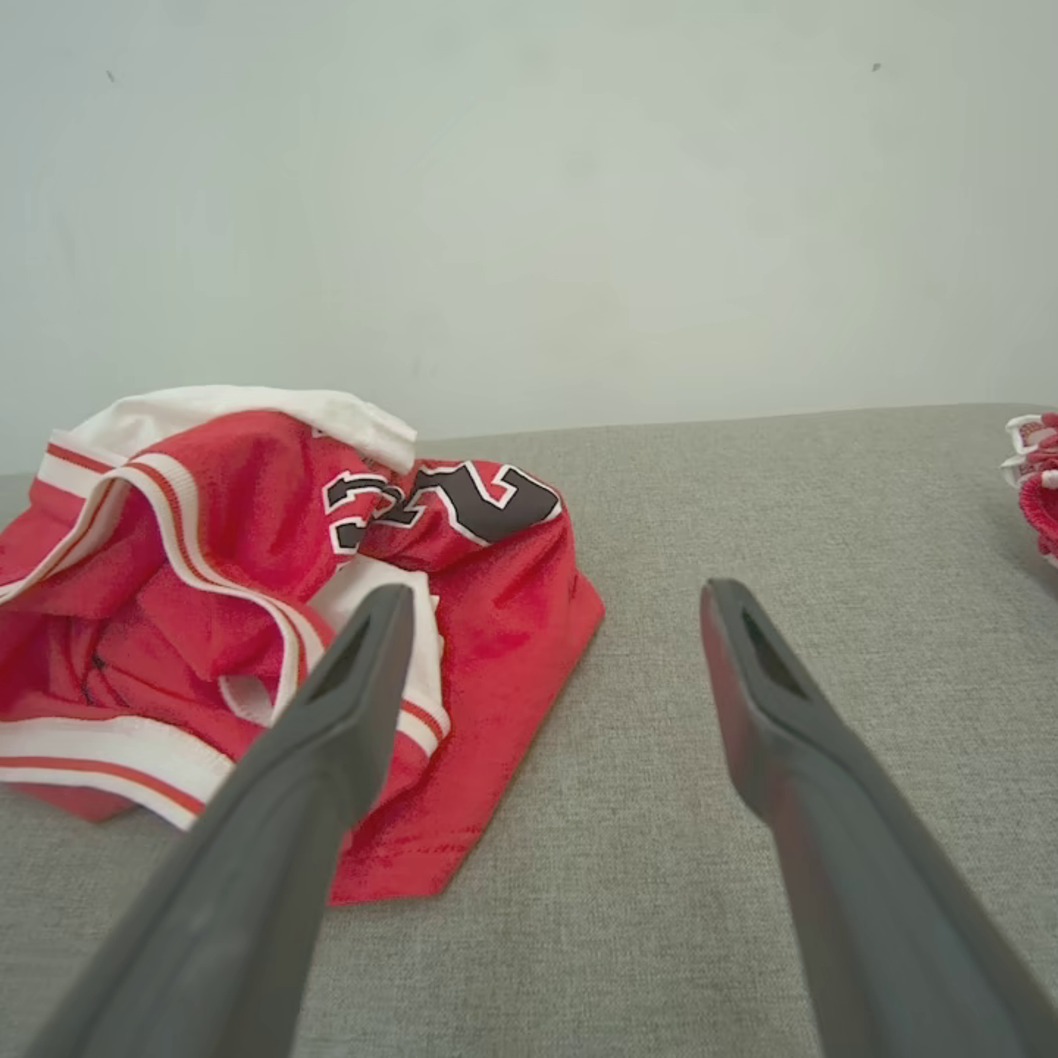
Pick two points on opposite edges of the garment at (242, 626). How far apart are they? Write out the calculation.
Actual size ≈ 14.7 cm
Opposite edges: (161, 815), (344, 394)
Size in pixels = √((344 - 161)² + (815 - 394)²) = 459 px
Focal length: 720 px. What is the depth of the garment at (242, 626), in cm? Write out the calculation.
Depth = focal length × actual size / size in pixels = 720 × 14.7 / 459 = 23.1 cm
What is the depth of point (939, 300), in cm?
61.6
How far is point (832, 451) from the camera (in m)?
0.413
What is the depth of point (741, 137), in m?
0.556
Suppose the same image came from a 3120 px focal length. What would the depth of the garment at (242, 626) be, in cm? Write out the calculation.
Depth = focal length × actual size / size in pixels = 3120 × 14.7 / 459 = 99.9 cm
